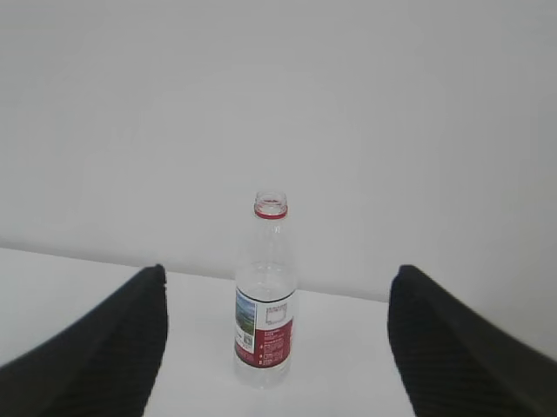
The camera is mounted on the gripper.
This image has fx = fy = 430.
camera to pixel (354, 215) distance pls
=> Roughly 57.7 centimetres from the viewpoint.
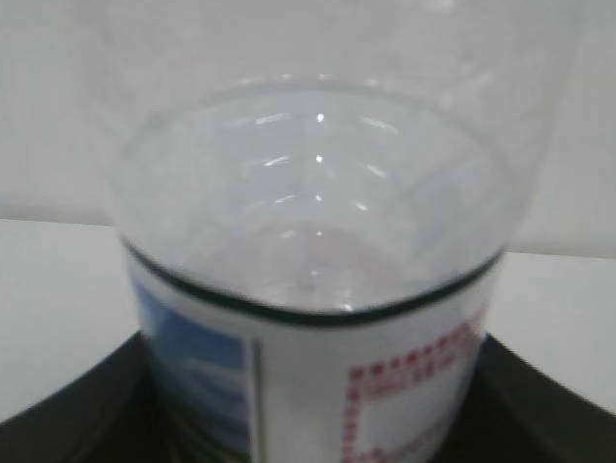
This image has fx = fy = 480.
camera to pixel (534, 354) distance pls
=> Roughly 32.5 centimetres from the viewpoint.
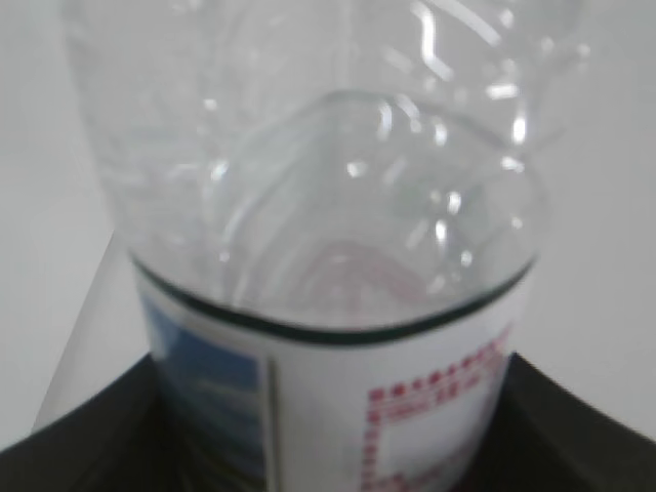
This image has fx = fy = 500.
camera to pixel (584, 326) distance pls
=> Roughly 30.7 centimetres from the viewpoint.
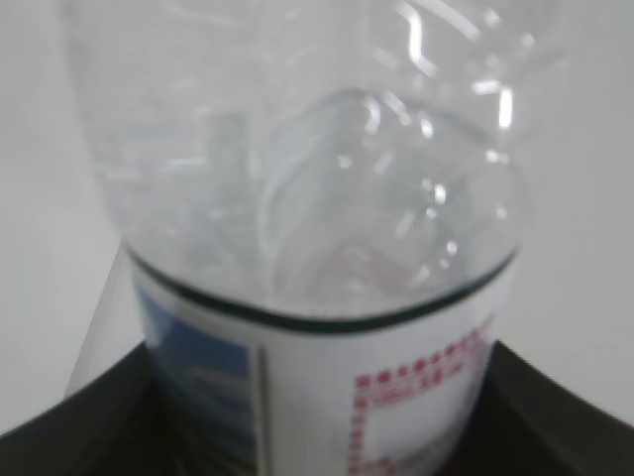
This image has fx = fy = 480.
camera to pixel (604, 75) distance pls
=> Roughly 34.7 centimetres from the viewpoint.
